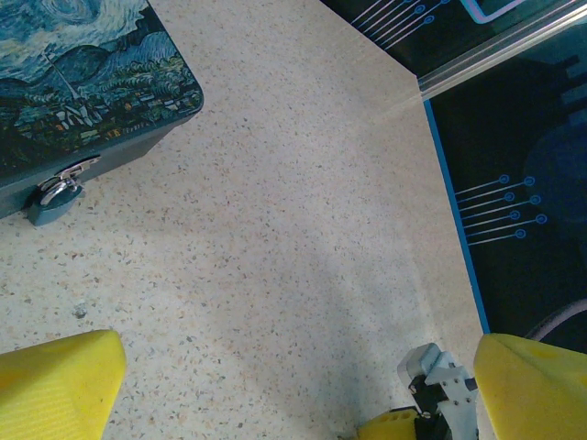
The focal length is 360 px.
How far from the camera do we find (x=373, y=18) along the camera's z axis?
608mm

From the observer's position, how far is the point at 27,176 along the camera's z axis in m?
0.140

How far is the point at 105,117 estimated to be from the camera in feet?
0.553

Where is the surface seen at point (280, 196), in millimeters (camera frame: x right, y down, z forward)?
(-13, -23, 353)

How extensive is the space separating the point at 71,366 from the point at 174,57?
186 mm

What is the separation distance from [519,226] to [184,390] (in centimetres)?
67.1

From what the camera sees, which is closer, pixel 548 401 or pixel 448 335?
pixel 548 401

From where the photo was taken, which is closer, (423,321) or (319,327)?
(319,327)

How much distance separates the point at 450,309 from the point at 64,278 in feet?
1.768

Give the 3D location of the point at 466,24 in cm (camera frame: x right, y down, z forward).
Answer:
(32.1, -36.2, 65.5)

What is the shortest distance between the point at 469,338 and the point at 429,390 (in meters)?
0.384

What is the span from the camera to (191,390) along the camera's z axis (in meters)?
0.238

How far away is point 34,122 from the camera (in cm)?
14.6

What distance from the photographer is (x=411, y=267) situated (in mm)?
510

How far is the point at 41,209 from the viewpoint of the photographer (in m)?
0.184

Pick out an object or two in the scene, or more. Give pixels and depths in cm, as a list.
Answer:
- tin (83,83): 16.5 cm

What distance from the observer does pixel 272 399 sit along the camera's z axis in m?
0.282

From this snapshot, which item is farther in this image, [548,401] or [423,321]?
[423,321]
